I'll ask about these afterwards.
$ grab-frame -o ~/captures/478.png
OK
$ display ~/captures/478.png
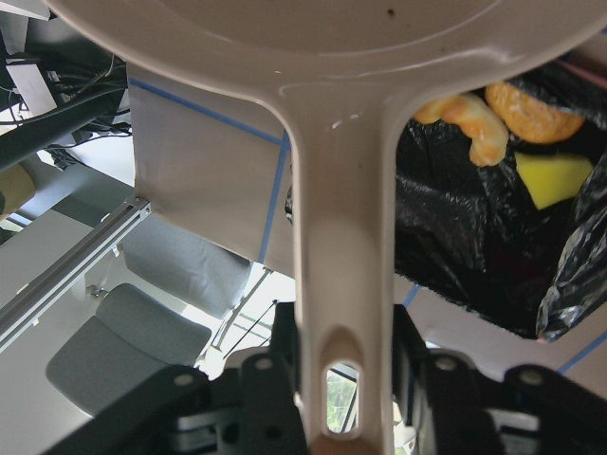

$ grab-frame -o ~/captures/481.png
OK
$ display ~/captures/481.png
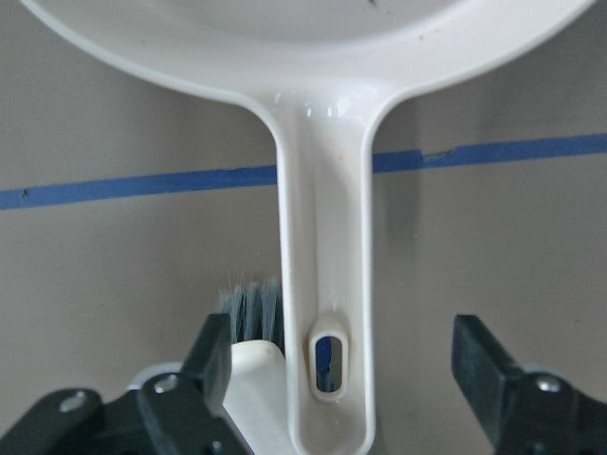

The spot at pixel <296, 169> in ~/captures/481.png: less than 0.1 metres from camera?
No.
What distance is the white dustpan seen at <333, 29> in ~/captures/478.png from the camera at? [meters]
0.158
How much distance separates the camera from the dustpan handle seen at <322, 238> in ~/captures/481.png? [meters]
0.208
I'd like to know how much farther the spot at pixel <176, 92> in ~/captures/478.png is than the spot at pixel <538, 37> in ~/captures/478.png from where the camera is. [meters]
0.445
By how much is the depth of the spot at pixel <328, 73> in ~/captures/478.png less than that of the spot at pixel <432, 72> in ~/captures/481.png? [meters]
0.049
